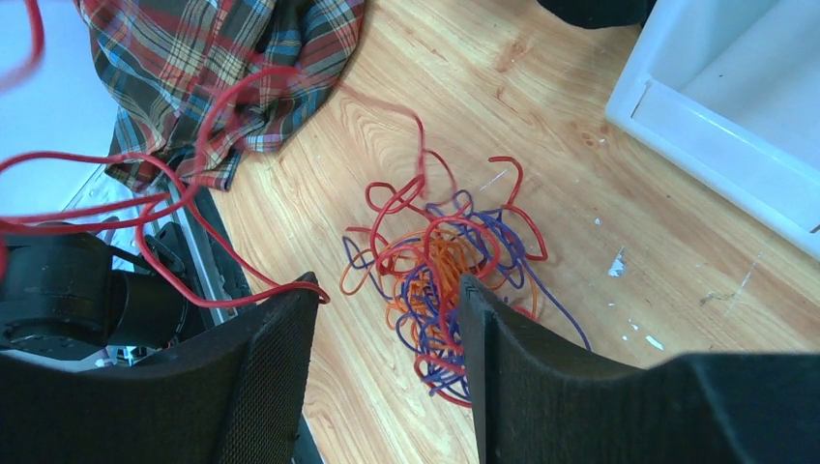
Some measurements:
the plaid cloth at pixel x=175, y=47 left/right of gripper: Left
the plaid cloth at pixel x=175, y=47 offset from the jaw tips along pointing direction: 26.6 cm
